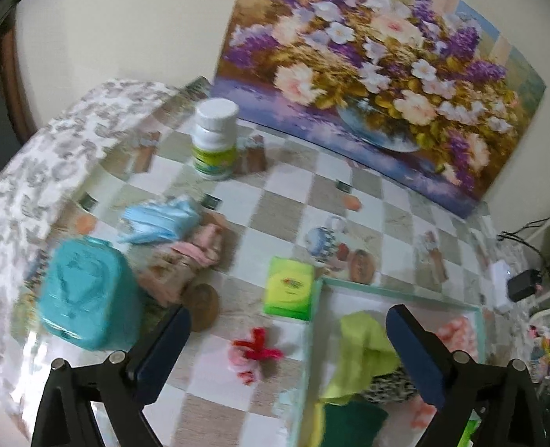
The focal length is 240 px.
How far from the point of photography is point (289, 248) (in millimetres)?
288

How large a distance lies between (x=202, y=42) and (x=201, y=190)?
0.369m

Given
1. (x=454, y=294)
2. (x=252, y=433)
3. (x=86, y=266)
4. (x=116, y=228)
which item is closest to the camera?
(x=86, y=266)

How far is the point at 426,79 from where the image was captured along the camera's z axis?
28.8cm

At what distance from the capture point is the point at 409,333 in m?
0.080

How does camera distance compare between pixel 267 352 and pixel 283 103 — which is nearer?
pixel 267 352

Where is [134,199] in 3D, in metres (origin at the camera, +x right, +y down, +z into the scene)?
(-0.186, -0.035, 0.280)

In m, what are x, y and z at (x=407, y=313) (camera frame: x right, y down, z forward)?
(0.060, 0.040, 0.092)

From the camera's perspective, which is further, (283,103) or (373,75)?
(283,103)

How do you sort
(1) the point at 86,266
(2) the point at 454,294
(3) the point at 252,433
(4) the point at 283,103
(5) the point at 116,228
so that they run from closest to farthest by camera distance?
1. (1) the point at 86,266
2. (3) the point at 252,433
3. (5) the point at 116,228
4. (2) the point at 454,294
5. (4) the point at 283,103

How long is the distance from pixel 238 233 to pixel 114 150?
0.234 meters

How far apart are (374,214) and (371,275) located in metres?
0.106

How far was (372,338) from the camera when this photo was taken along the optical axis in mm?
199

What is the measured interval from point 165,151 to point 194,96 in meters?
0.173

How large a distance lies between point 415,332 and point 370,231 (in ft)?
0.873

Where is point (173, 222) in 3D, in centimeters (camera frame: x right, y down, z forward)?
(-9.9, -0.2, 22.1)

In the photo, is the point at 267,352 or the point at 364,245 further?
the point at 364,245

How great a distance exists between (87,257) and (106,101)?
1.522 ft

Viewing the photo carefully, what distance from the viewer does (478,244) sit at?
0.386 m

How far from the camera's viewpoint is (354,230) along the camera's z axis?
324 mm

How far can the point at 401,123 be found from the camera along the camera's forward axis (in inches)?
13.81

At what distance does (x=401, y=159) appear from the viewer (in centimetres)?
39.0

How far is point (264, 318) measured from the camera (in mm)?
236
